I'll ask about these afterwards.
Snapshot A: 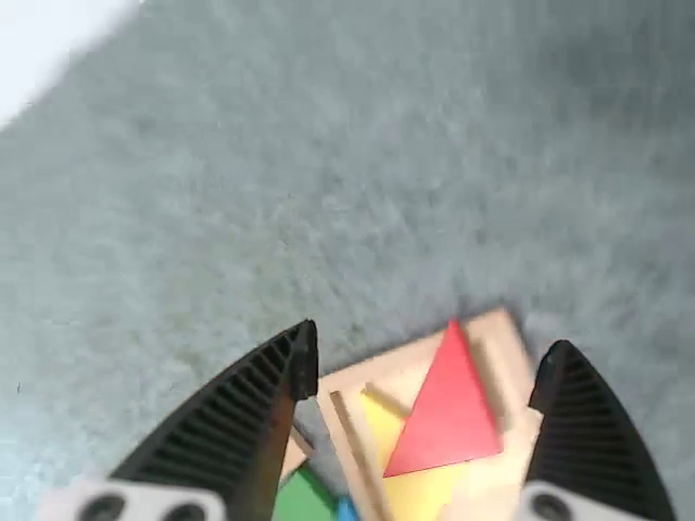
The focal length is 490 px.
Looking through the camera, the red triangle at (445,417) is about 275mm away.
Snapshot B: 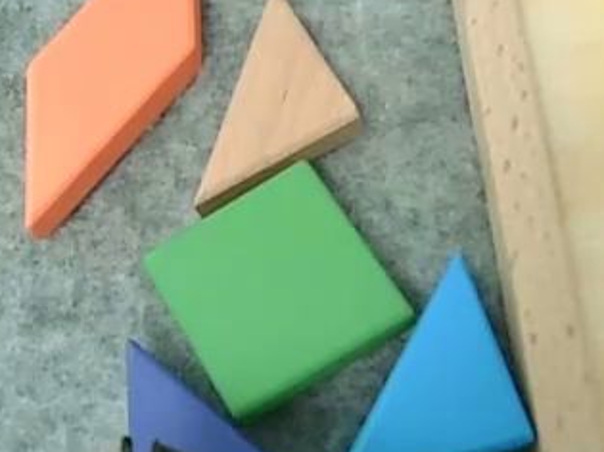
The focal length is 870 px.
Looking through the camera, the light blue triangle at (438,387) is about 139mm away.
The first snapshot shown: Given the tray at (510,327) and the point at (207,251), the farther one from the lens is the point at (207,251).
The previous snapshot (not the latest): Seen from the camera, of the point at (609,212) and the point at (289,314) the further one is the point at (289,314).
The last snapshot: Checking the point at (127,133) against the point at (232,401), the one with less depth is the point at (232,401).
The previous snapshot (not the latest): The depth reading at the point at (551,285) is 249mm.
